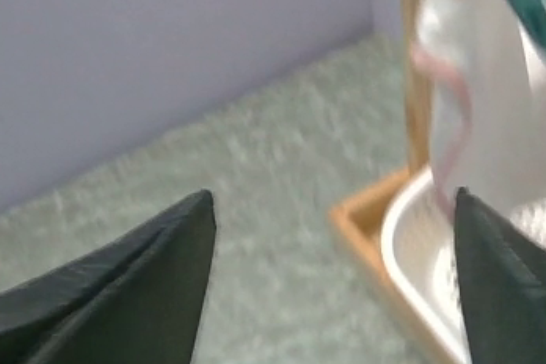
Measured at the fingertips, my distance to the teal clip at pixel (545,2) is 10 cm.
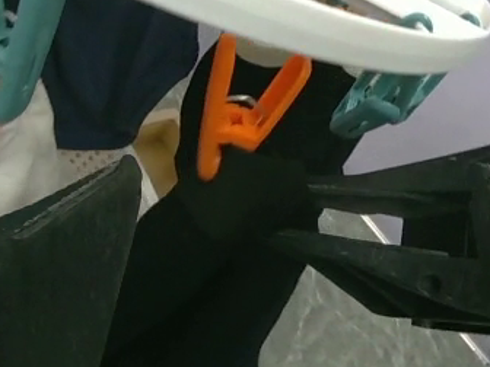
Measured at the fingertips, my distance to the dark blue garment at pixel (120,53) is 43 cm.
